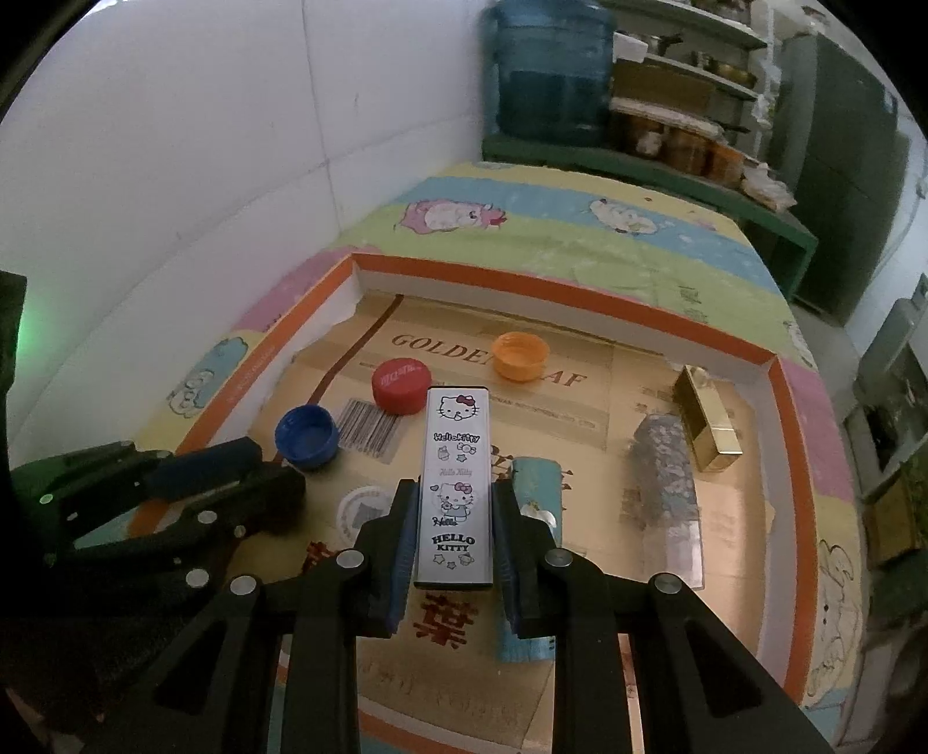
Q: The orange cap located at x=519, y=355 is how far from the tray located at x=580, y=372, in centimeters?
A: My estimate is 3.7 centimeters.
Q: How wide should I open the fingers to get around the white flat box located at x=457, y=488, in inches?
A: roughly 0.9 inches
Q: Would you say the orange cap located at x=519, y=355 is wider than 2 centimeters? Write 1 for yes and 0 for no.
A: 1
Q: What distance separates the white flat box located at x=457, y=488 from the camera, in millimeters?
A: Estimated at 119 millimeters.
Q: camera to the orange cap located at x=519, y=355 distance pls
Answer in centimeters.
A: Close to 19.2 centimeters.
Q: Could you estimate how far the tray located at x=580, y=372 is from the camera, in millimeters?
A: Estimated at 194 millimeters.
